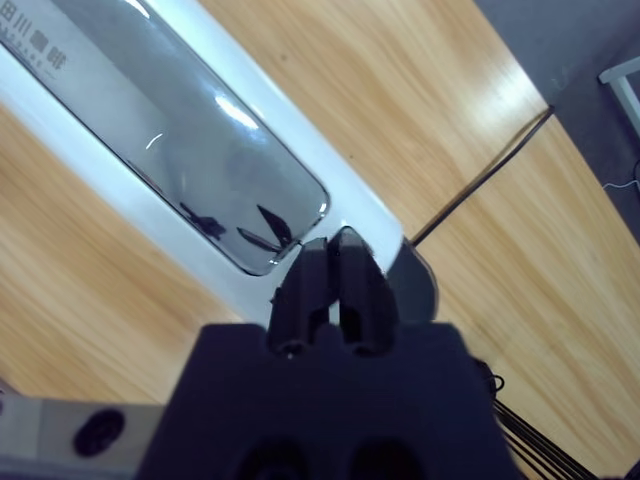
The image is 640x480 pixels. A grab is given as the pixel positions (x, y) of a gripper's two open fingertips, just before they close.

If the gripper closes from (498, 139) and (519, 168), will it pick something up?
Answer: Yes

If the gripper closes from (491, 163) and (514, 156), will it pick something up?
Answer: No

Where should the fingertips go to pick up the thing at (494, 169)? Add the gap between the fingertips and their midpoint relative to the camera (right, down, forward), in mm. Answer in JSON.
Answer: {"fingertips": [[509, 138], [522, 157]], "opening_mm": 31, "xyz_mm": [244, -137, 383]}

